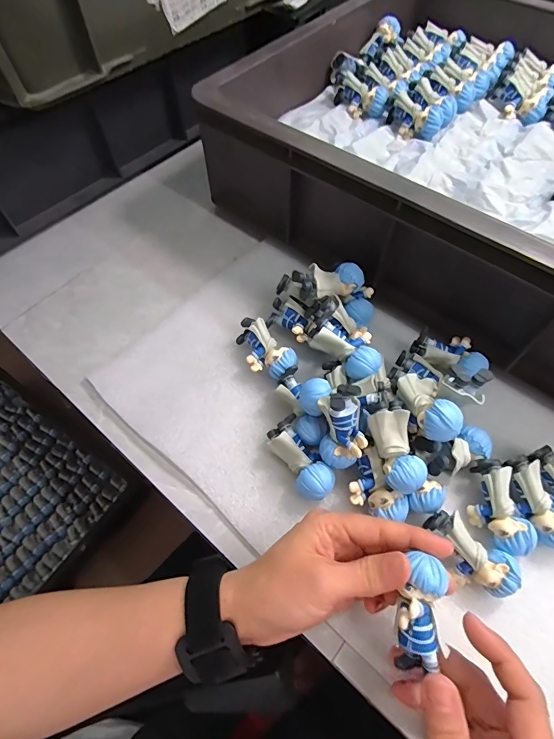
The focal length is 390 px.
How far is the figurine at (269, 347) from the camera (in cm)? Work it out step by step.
Opposite edges: (240, 321), (293, 375)
Real span ≈ 6.5 cm
Apparent span = √((293 - 240)² + (375 - 321)²) = 76 px
Distance from the camera = focal length × real span / apparent span = 390 × 6.5 / 76 = 33.4 cm
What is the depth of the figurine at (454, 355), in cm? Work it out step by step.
Opposite edges: (414, 340), (489, 368)
Real span ≈ 6.9 cm
Apparent span = √((489 - 414)² + (368 - 340)²) = 80 px
Distance from the camera = focal length × real span / apparent span = 390 × 6.9 / 80 = 33.6 cm
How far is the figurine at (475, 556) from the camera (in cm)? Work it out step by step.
Opposite edges: (426, 519), (515, 593)
Real span ≈ 7.8 cm
Apparent span = √((515 - 426)² + (593 - 519)²) = 116 px
Distance from the camera = focal length × real span / apparent span = 390 × 7.8 / 116 = 26.2 cm
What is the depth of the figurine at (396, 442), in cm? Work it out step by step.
Opposite edges: (383, 401), (411, 494)
Real span ≈ 6.8 cm
Apparent span = √((411 - 383)² + (494 - 401)²) = 97 px
Distance from the camera = focal length × real span / apparent span = 390 × 6.8 / 97 = 27.3 cm
